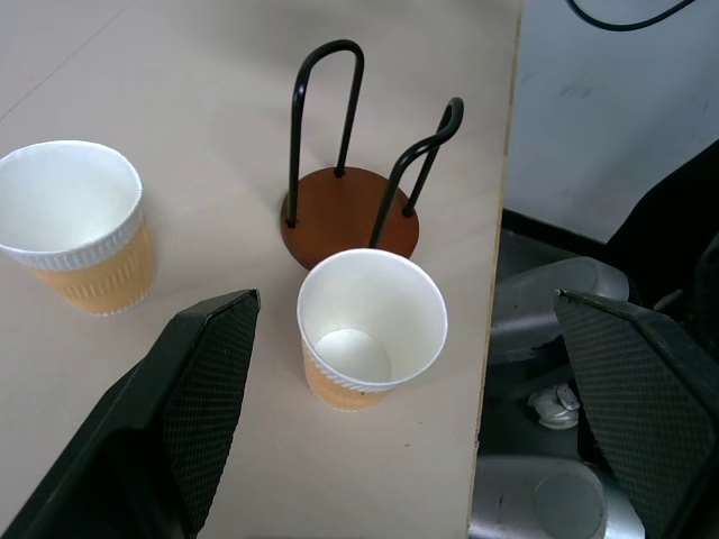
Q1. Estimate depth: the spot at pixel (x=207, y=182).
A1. About 34 cm.

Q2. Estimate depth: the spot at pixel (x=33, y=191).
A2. About 24 cm.

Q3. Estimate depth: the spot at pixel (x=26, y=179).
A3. About 23 cm.

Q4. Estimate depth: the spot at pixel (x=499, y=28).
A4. About 51 cm.

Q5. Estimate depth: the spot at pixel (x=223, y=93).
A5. About 39 cm.

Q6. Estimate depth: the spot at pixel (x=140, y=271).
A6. About 26 cm.

